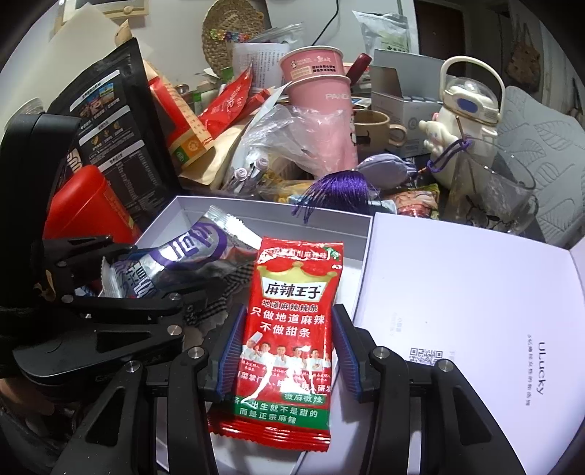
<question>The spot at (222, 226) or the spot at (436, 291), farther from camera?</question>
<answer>the spot at (222, 226)</answer>
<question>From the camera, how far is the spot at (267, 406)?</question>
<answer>approx. 8 centimeters</answer>
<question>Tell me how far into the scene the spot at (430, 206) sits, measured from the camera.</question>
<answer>approx. 19 centimeters</answer>
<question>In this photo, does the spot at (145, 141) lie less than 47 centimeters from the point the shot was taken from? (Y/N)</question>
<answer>Y</answer>
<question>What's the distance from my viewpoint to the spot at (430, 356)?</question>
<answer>approx. 9 centimeters</answer>
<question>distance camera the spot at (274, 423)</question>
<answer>approx. 8 centimeters</answer>
